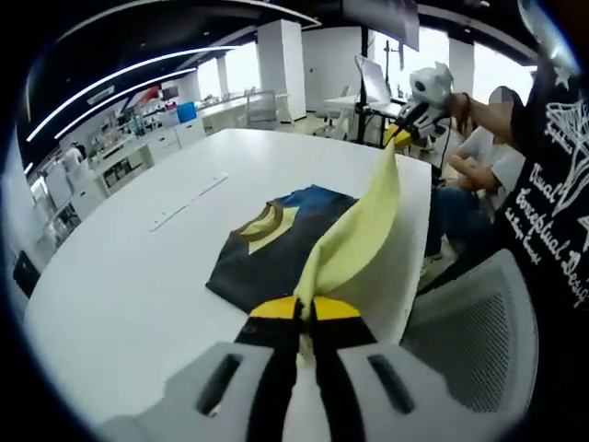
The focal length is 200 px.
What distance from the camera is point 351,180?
0.511m

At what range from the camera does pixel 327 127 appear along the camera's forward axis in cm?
319.2

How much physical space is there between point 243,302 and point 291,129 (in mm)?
3744

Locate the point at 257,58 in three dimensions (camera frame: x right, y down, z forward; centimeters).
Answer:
(-118.2, -411.2, 371.0)

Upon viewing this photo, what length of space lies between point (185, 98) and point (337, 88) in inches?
186.22

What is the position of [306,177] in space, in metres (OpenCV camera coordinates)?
(0.009, -0.111, 0.540)

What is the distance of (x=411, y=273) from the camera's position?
0.929 ft

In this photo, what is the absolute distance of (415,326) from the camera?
214mm

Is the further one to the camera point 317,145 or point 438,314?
point 317,145

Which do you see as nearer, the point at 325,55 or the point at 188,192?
the point at 188,192

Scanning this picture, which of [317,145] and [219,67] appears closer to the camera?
[317,145]

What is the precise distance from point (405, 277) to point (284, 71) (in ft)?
14.271

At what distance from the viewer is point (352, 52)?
125.90 inches

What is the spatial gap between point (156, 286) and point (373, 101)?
0.964 meters

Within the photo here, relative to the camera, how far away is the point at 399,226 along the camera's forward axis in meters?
0.369

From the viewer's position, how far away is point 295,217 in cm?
40.0

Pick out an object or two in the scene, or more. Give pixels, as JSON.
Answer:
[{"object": "pale yellow garment", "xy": [354, 235]}, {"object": "grey mesh chair", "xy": [469, 341]}, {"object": "white table", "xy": [138, 267]}, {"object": "seated person", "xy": [479, 157]}]

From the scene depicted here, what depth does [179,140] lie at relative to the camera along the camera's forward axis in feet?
6.322
